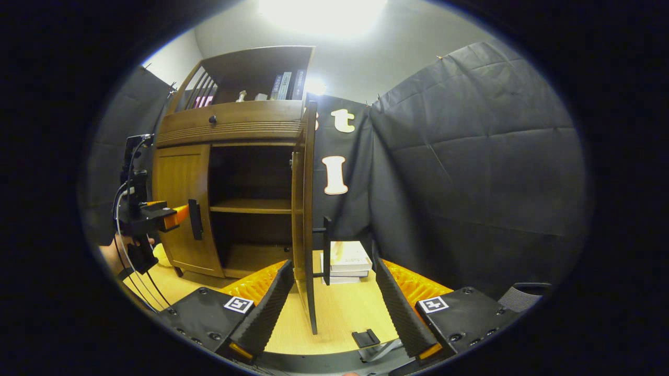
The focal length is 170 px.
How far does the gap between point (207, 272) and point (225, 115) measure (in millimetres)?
612

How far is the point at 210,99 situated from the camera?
63.5 centimetres

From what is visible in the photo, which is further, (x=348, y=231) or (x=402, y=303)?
(x=348, y=231)

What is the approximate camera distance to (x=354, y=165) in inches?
51.85

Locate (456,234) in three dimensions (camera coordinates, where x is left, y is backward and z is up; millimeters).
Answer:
(-517, -568, -206)

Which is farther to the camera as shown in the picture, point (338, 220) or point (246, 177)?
point (338, 220)

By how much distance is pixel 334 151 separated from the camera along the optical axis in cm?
128.9

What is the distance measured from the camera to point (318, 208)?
1250mm

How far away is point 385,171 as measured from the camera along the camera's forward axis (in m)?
1.11

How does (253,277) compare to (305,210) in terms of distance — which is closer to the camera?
(253,277)

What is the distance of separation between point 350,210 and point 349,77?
150.0cm

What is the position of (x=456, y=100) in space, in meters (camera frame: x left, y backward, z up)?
(-0.537, -0.493, 0.461)

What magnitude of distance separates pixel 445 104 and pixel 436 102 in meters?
0.07

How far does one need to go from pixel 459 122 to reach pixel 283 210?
2.561ft

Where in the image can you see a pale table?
(345, 318)

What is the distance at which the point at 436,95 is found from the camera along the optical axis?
0.61 m

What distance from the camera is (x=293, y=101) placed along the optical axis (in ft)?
1.50

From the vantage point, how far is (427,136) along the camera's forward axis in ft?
2.32
